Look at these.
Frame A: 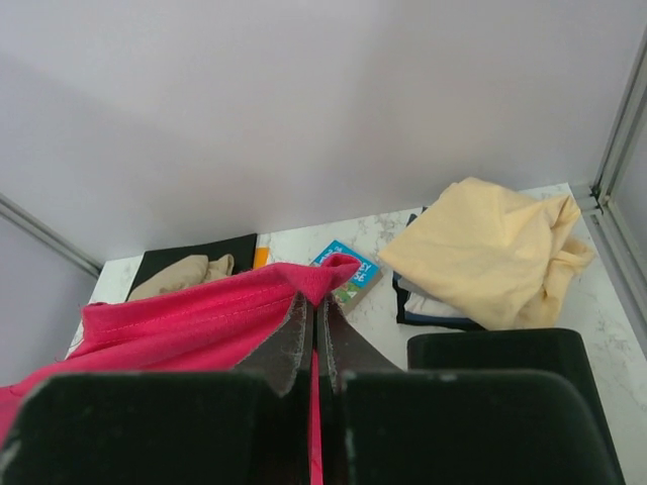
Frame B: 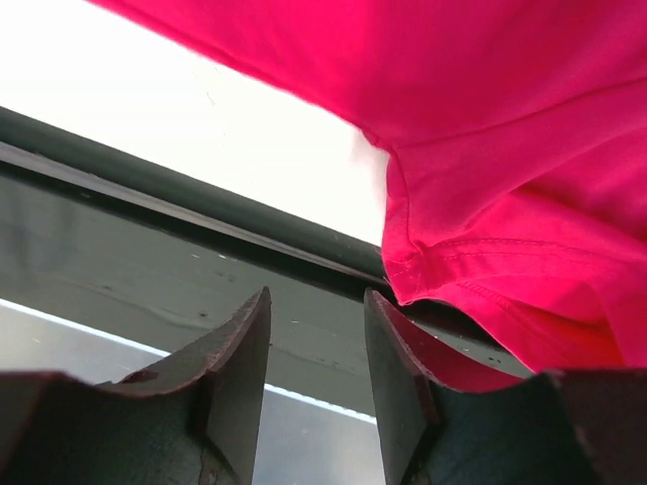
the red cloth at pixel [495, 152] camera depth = 5 in
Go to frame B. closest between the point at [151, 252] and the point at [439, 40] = the point at [439, 40]
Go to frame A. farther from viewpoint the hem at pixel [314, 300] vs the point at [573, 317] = the point at [573, 317]
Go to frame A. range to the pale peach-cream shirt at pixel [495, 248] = 23 in
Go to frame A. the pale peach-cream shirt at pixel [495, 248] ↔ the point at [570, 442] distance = 24 in
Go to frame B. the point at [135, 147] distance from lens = 7 in
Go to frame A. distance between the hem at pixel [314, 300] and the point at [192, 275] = 28 in
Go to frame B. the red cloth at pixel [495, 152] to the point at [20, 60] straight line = 7 in
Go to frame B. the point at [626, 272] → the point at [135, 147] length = 8 in
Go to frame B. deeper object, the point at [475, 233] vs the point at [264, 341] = the point at [475, 233]
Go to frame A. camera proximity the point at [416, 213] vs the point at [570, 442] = the point at [570, 442]
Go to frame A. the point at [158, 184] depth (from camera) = 31 in
